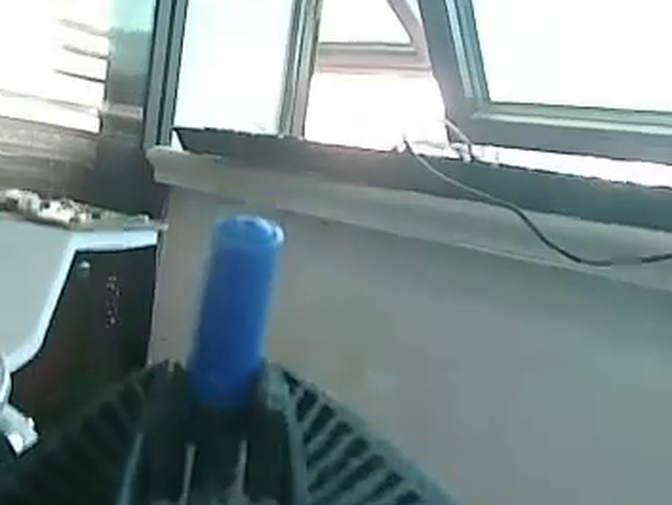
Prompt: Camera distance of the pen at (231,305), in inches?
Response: 4.8 inches

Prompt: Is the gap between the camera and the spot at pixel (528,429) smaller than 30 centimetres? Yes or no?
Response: No

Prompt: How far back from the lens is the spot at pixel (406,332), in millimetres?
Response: 575 millimetres

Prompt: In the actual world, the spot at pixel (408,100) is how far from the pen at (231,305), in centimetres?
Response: 93.0 centimetres

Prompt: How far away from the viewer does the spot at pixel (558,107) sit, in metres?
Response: 0.878 metres

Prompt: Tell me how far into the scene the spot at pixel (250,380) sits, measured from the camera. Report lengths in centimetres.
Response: 12.4 centimetres

